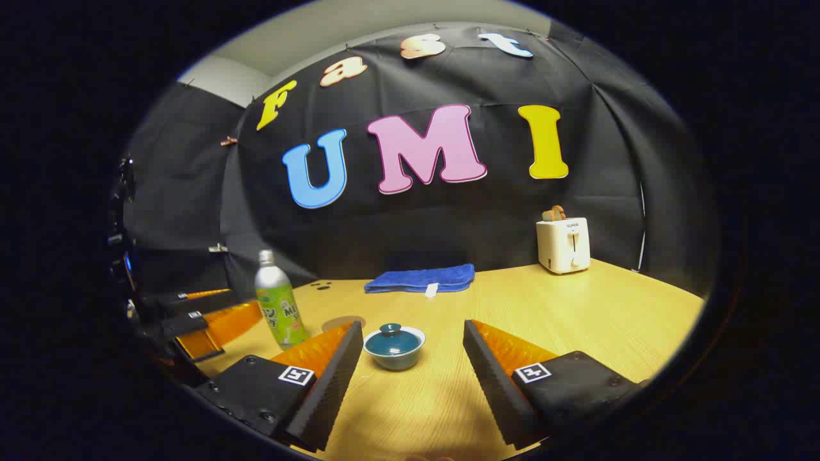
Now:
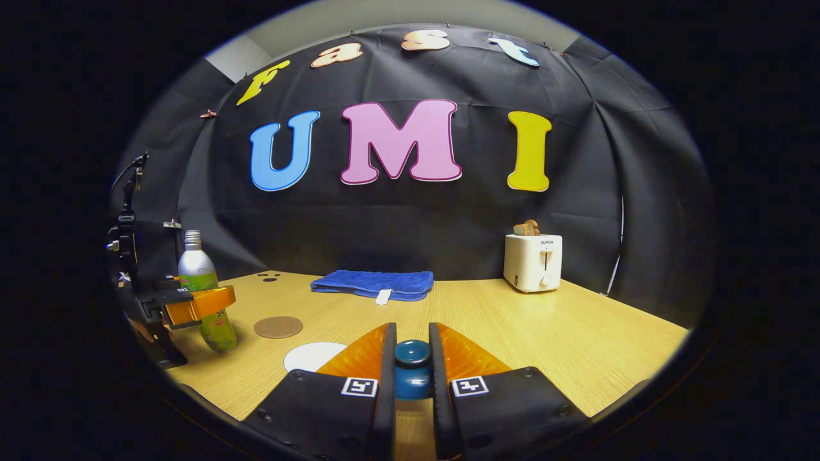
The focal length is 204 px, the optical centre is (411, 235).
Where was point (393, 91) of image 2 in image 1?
[408, 101]
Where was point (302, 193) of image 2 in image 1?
[343, 206]
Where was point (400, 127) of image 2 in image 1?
[423, 135]
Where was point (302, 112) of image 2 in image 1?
[328, 131]
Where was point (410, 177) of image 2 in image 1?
[441, 180]
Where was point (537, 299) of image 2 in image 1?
[571, 280]
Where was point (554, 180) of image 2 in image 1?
[573, 166]
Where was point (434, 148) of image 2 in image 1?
[458, 151]
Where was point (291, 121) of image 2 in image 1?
[319, 141]
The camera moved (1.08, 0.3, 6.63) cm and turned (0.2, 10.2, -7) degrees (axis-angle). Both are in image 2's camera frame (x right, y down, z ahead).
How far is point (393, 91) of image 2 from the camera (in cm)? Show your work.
Same point in image 1: (408, 101)
Lens distortion: too large to triangulate
Depth by eye ≈ 53.8 cm
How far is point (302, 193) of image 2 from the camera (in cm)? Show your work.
Same point in image 1: (343, 206)
Lens distortion: too large to triangulate
Depth by eye ≈ 63.8 cm
